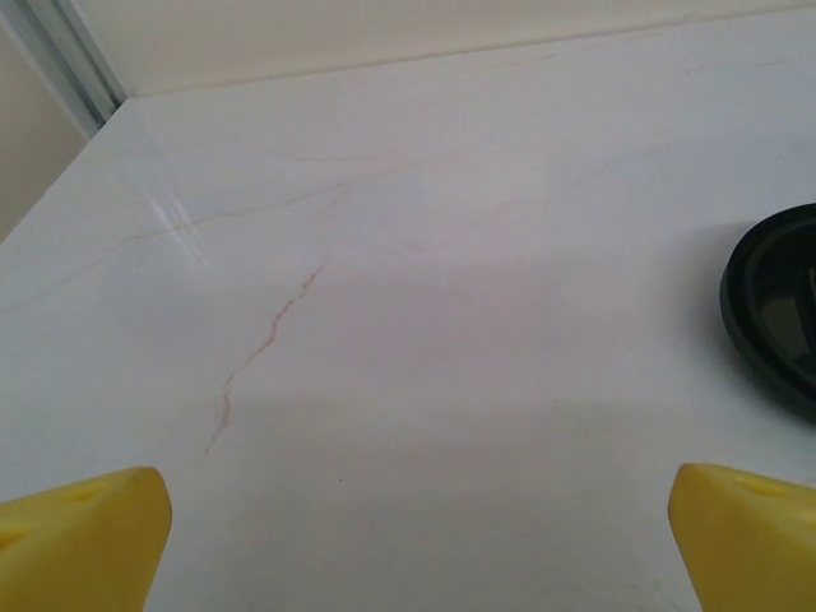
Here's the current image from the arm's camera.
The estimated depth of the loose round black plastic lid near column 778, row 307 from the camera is 176 mm.
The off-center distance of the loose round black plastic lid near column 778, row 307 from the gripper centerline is 129 mm to the right.
